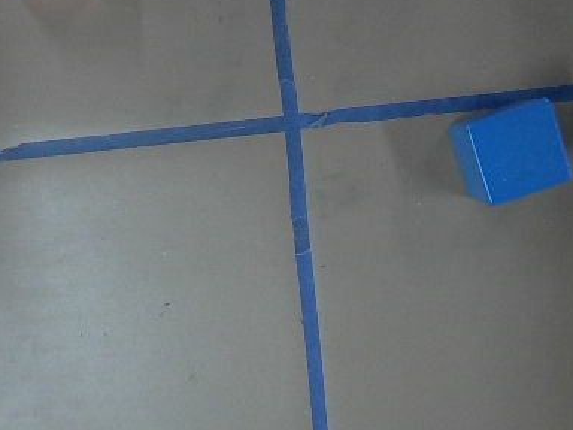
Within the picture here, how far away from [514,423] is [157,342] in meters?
0.247

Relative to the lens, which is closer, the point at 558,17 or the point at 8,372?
the point at 558,17

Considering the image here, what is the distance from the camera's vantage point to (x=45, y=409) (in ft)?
1.535

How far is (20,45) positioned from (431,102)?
26.2 centimetres

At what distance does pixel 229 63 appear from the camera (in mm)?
440

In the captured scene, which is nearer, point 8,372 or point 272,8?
point 272,8

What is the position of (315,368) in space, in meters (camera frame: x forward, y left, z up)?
(0.463, -0.020, -0.103)

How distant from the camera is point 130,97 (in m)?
0.443

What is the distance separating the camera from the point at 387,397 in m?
0.465

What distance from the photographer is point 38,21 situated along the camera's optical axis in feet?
1.437

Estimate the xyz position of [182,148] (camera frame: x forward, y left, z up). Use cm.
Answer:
(44.6, 6.6, 4.2)

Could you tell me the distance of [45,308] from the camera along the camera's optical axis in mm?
460

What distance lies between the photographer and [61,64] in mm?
441

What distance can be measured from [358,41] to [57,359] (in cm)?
28.7

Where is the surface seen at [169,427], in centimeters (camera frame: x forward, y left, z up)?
(46.9, 8.0, -14.5)

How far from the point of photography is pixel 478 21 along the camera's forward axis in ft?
1.429

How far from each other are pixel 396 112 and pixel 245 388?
208mm

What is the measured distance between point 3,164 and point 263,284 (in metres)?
0.185

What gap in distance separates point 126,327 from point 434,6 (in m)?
0.286

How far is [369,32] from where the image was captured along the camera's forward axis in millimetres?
437
